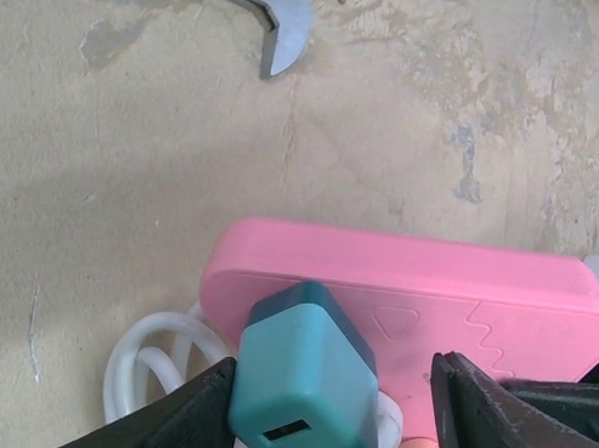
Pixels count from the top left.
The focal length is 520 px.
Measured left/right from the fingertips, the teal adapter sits 8 mm to the left.
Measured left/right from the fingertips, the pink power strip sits 47 mm to the right.
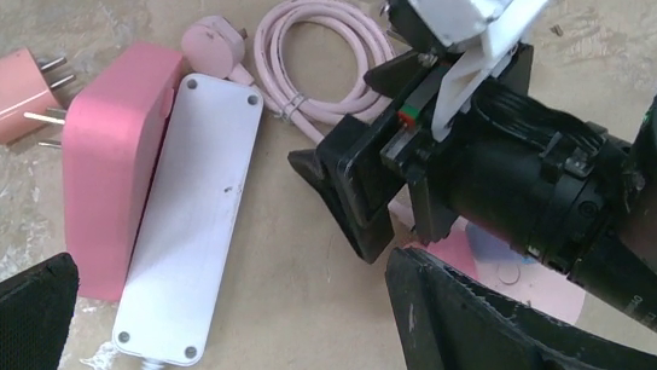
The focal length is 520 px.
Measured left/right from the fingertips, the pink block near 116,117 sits 52 mm to the left.
